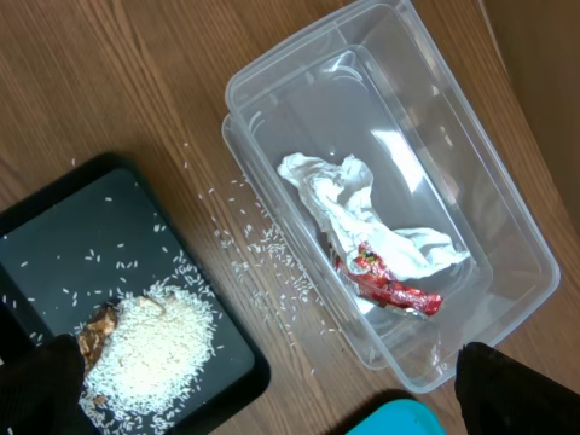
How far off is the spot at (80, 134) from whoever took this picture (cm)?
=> ~37.5 cm
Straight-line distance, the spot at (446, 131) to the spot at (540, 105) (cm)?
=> ~17.8 cm
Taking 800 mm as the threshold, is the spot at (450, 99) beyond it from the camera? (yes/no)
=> No
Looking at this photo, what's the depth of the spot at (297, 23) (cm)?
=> ~42.8 cm
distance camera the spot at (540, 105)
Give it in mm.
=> ~483 mm
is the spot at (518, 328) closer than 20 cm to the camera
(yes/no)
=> No
